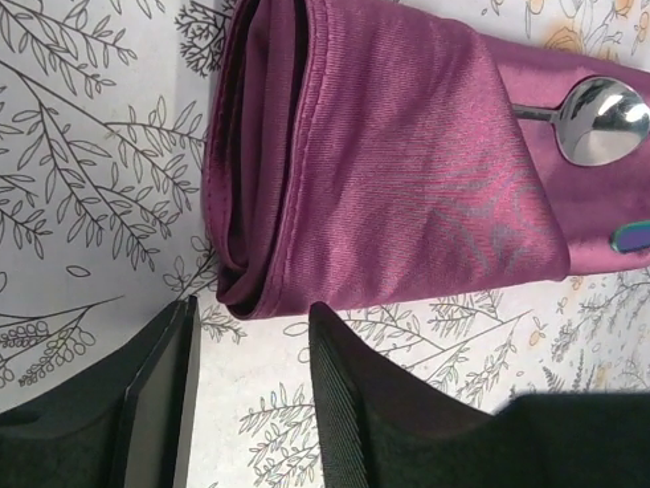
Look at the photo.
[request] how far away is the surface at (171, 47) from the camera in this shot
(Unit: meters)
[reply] 0.127
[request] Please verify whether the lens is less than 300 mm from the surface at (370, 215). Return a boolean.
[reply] true
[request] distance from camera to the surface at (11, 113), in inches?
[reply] 4.2
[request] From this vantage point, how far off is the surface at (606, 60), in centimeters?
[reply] 25.0
